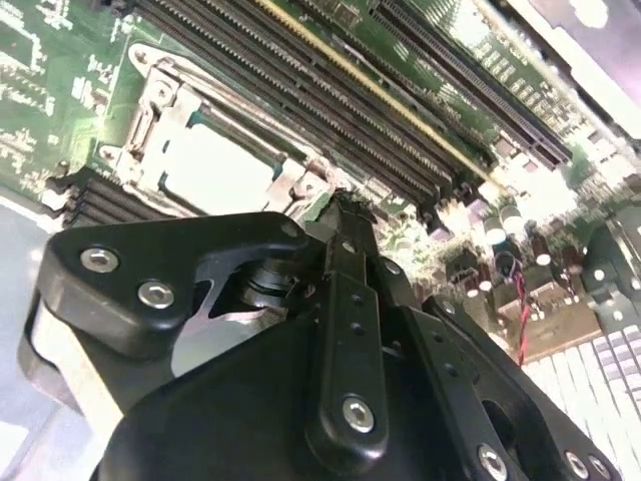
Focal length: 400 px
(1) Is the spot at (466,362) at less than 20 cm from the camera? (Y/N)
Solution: Y
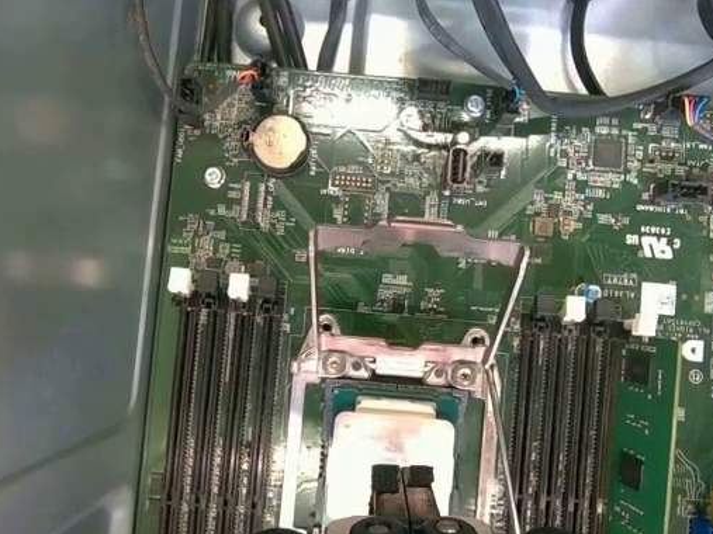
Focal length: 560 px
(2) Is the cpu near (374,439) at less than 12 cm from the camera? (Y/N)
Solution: N
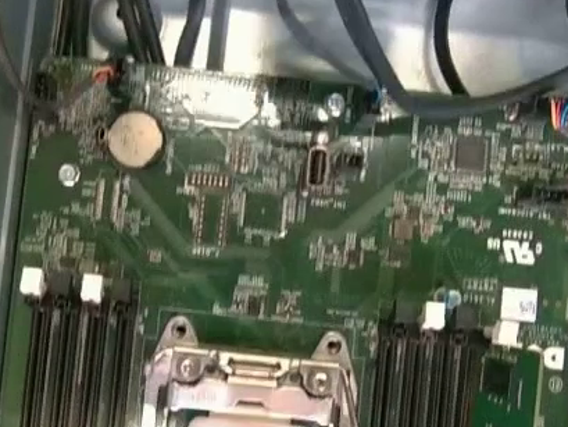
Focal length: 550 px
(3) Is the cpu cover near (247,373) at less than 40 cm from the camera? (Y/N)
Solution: Y
